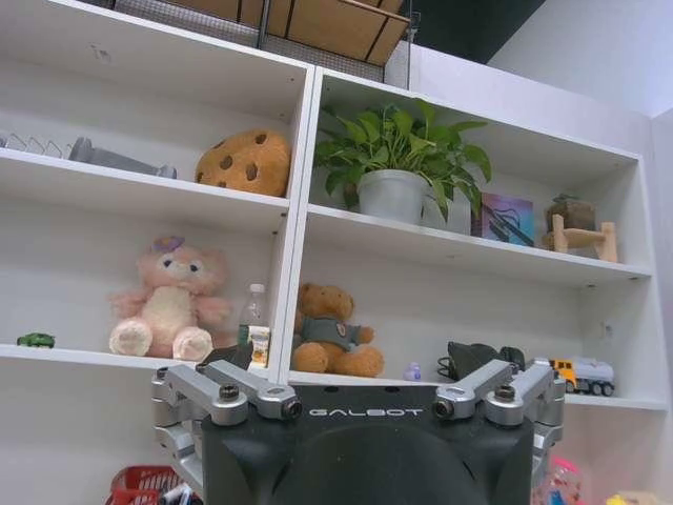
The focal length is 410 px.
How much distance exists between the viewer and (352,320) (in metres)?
1.08

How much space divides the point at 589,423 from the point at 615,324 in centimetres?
30.2

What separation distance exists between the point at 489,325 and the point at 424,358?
0.765ft

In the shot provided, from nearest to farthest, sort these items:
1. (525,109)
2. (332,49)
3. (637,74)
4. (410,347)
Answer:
1. (410,347)
2. (332,49)
3. (525,109)
4. (637,74)

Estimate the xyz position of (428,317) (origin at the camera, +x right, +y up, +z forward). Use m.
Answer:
(0.271, -0.171, 1.147)

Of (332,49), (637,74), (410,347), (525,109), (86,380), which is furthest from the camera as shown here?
(637,74)

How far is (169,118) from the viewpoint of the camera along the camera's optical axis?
107.1cm

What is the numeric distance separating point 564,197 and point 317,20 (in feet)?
2.88

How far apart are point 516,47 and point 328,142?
7.597 ft

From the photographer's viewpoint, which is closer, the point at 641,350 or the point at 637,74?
the point at 641,350

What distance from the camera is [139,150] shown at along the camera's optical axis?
1.03 m

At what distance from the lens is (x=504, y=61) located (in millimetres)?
2733

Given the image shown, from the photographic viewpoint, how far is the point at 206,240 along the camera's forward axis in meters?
1.03

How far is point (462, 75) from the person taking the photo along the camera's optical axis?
141.3 cm

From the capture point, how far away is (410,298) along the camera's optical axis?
1.14 metres

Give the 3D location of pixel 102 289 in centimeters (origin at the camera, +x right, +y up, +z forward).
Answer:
(-52.2, -7.8, 93.8)

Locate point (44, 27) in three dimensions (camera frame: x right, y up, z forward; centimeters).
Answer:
(-62.0, 49.5, 89.0)

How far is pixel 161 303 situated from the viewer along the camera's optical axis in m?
0.84

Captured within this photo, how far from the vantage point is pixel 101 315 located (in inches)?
36.49

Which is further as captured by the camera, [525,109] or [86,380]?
[525,109]

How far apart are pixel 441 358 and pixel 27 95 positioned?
120.8 cm

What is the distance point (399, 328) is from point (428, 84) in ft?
2.68
